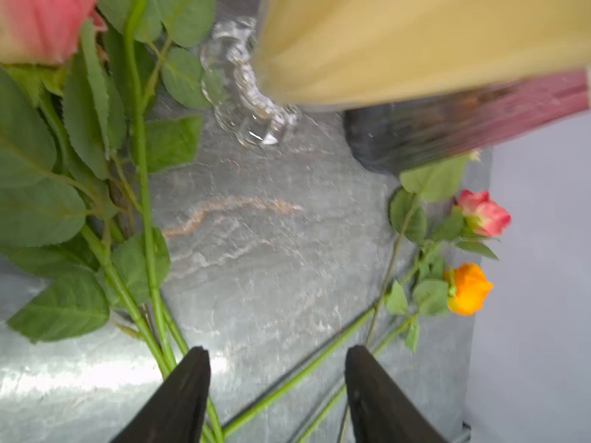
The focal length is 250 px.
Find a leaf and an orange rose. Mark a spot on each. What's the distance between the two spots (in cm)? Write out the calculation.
Leaf: at (38, 214), depth: about 11.2 cm
Orange rose: at (471, 288), depth: about 37.1 cm
Gap in the image plane: about 41.3 cm
Depth gap = 37.1 - 11.2 = 25.9 cm
Straight-line distance = sqrt(gap in the image plane^2 + depth gap^2) = sqrt(41.3^2 + 25.9^2) = 48.7 cm
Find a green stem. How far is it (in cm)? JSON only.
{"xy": [129, 35], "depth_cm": 13.1}
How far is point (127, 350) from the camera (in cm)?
15.6
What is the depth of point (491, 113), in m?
0.182
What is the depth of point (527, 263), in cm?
47.3
